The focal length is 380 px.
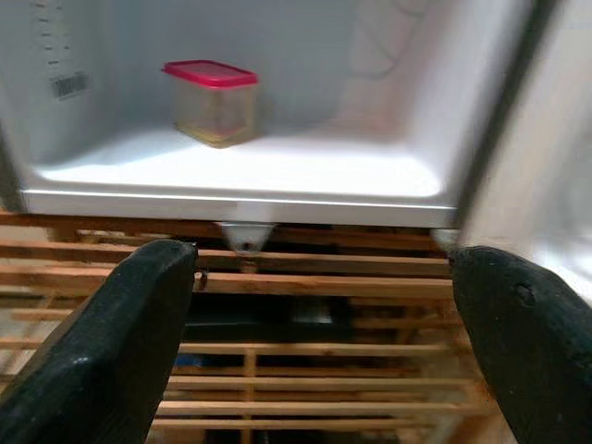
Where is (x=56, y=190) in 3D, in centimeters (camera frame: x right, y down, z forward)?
(-19.8, -2.4, 30.6)

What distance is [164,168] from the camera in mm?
340

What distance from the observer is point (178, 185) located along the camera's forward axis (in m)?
0.317

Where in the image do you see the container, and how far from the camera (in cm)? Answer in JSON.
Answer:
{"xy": [214, 103], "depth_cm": 35.7}

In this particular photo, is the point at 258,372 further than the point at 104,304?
Yes

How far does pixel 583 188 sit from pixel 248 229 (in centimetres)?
23.5

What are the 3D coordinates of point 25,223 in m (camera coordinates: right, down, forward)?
(-0.232, 0.004, 0.317)

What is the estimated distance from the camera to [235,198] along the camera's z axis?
32.2 centimetres

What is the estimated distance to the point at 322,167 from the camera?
14.42 inches

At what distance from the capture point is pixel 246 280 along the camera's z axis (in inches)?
10.91

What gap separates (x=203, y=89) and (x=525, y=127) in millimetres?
269

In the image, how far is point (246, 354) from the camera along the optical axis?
0.441 meters

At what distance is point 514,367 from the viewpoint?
0.073 meters

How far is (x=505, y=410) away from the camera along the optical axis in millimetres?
76

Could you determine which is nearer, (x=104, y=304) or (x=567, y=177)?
(x=104, y=304)

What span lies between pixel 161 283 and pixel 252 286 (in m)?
0.211

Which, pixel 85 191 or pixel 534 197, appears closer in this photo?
pixel 534 197

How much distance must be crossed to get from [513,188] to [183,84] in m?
0.302
